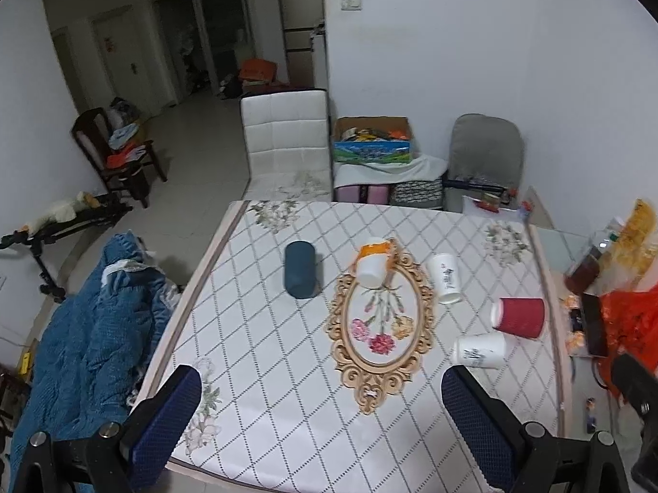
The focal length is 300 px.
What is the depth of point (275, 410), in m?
0.495
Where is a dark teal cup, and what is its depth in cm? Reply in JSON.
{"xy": [302, 269], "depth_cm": 60.4}
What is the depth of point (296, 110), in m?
1.203
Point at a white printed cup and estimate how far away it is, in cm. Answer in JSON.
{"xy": [480, 350], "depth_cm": 46.8}
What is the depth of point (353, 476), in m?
0.414
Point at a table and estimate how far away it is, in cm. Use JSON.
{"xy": [269, 434], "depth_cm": 46.9}
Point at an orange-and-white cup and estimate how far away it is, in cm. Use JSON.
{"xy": [373, 262], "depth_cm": 60.0}
